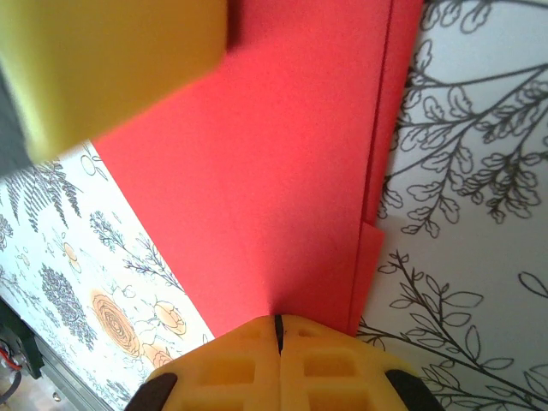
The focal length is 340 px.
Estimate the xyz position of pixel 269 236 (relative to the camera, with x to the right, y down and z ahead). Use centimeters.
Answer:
(-0.2, 0.8, 8.3)

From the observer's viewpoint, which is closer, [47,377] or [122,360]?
[122,360]

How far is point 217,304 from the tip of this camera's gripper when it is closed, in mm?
25

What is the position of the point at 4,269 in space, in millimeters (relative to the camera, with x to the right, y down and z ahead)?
(-214, 50, 260)

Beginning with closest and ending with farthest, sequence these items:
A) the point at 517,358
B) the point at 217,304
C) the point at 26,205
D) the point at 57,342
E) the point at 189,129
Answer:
the point at 517,358 < the point at 189,129 < the point at 217,304 < the point at 26,205 < the point at 57,342

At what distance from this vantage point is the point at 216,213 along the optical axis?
91mm

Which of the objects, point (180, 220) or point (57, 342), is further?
point (57, 342)

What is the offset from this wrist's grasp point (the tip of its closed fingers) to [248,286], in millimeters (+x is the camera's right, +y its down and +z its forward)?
(-9, -13, 1)

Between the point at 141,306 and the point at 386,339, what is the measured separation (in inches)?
4.22

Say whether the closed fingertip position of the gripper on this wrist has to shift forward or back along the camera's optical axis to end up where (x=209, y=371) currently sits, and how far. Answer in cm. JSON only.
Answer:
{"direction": "back", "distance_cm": 2.4}

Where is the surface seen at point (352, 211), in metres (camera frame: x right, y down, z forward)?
(0.015, 0.001, 0.068)

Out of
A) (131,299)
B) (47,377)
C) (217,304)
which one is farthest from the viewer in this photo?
(47,377)

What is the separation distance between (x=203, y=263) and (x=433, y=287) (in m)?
0.07

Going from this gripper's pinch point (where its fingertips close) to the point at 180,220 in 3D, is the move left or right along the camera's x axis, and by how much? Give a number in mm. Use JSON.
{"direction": "left", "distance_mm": 31}

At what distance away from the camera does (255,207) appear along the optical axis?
0.08m

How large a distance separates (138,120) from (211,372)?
0.07 m

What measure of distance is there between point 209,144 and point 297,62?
0.104ft

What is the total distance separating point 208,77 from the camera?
2.89 inches

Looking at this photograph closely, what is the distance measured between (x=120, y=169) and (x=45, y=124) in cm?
7.2

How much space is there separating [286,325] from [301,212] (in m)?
0.03

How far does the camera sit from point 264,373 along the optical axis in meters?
0.06

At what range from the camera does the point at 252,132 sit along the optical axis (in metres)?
0.07

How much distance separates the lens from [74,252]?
0.16m

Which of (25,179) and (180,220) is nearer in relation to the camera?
(180,220)

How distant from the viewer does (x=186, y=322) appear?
0.411ft

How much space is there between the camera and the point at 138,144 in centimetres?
10.0

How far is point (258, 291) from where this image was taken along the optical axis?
0.09 meters
